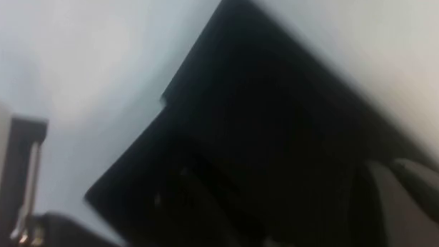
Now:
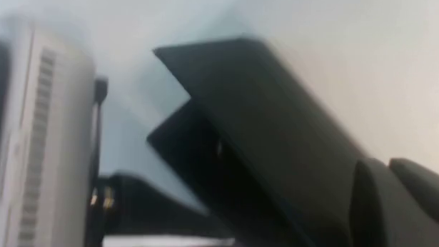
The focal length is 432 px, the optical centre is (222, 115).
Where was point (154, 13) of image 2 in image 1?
[109, 53]
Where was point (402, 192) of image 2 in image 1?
on the gripper
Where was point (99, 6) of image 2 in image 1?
[58, 44]
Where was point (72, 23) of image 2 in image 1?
[33, 60]
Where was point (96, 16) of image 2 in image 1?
[55, 54]
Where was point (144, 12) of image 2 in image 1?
[100, 52]
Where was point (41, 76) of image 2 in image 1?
out of view
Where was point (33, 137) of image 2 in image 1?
out of view
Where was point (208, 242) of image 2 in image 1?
out of view
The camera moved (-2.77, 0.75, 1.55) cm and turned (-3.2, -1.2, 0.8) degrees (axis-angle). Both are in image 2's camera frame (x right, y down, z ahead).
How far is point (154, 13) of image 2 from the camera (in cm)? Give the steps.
In image 1: (109, 53)
Lens distortion: small
Corrected for the turn = (109, 53) rotated by (3.2, 1.2, -0.8) degrees = (117, 30)
Parallax in x = 117 - 154 = -37 px
Pixels from centre = 117 - 222 = -105 px
Depth = (focal length * move right - pixels from centre * move ahead) / parallax = (432 * (-2.77) - (-105) * 1.55) / (-37) = (-1196.64 - (-162.75)) / (-37) = -1033.89 / (-37) = 27.9 cm
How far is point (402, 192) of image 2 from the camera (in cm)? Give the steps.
In image 1: it moves with the camera, so can't triangulate
Depth by eye ~ 9.1 cm
